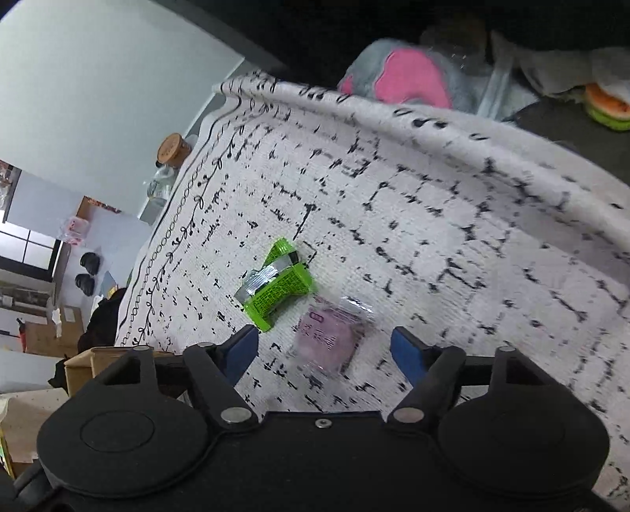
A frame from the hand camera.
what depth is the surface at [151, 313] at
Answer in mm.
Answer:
305 mm
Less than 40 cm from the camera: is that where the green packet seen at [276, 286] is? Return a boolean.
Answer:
true
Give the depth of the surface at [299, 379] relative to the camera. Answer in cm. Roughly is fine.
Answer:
20 cm
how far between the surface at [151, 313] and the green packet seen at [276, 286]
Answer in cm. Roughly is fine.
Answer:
21 cm
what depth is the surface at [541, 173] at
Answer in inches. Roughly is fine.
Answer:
4 in
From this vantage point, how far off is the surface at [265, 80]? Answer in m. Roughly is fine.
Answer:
0.21 m
